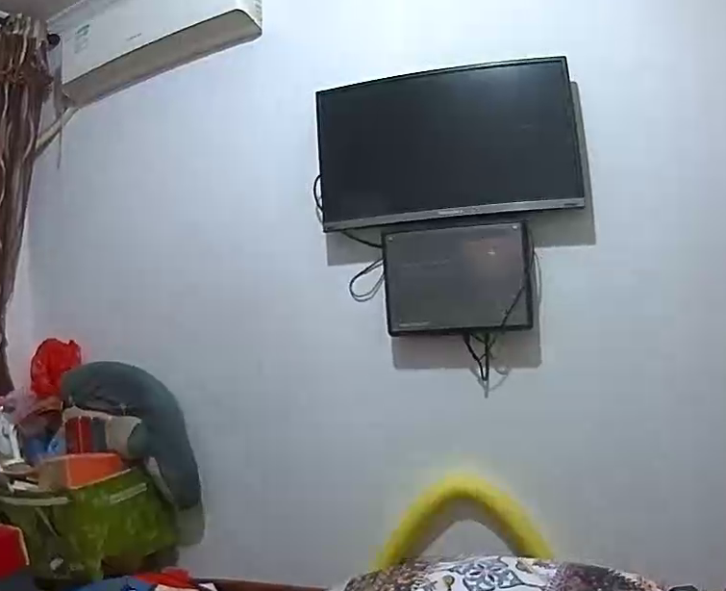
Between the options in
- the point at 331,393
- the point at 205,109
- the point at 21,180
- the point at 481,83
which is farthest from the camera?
the point at 21,180

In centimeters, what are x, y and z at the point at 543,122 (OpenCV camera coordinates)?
(47.6, -48.7, 152.9)

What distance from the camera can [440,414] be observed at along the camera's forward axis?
165.6cm

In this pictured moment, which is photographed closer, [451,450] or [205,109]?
[451,450]

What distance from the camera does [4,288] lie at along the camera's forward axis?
209.2 cm

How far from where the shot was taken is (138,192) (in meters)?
2.054

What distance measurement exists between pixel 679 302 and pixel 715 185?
0.357 meters

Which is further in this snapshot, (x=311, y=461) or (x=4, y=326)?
(x=4, y=326)

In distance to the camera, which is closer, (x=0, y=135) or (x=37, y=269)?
(x=0, y=135)

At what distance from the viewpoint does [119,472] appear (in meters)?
1.734

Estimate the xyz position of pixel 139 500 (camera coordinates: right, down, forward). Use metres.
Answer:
(-0.740, 0.634, 1.764)

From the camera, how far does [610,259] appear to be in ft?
4.982

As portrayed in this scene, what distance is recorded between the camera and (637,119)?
4.945 ft

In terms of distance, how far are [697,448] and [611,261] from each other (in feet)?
1.863

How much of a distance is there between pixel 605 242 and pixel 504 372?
0.459m

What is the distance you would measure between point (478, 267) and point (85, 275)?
1.476 metres

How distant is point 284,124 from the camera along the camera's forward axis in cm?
186.7

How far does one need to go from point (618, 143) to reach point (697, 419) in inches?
31.10

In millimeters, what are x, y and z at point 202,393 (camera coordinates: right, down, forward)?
(-536, 310, 1913)

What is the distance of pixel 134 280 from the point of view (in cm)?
203.5

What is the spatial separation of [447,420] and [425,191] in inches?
25.41

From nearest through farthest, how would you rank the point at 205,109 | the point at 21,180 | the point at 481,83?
1. the point at 481,83
2. the point at 205,109
3. the point at 21,180

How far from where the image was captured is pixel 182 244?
77.63 inches
